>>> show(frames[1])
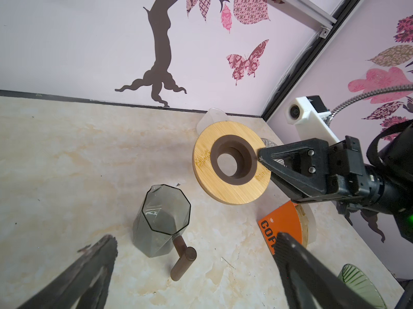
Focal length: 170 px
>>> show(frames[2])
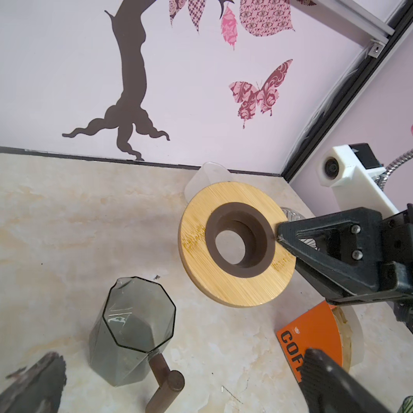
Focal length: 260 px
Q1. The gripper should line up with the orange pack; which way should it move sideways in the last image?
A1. right

